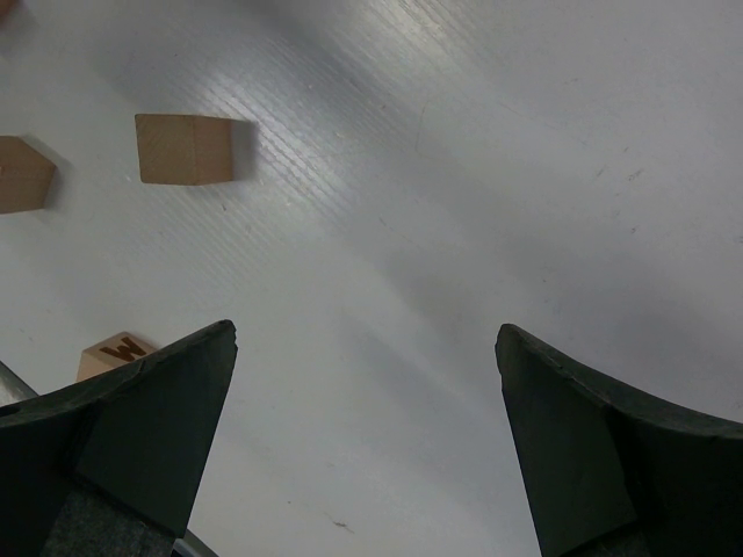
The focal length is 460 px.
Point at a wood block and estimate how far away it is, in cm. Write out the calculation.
Location: (184, 150)
Edge pixels: (138, 149), (231, 149)
Apparent span = 231 - 138 = 93 px
Actual span ≈ 4.0 cm
Depth = focal length * actual span / apparent span = 460 * 4.0 / 93 = 19.8 cm
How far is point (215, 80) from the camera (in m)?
0.21
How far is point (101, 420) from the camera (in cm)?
7.9
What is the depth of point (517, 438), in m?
0.13
